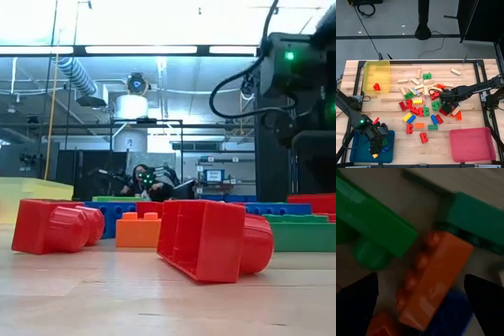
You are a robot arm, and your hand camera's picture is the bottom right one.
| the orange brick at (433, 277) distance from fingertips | 1.7 cm |
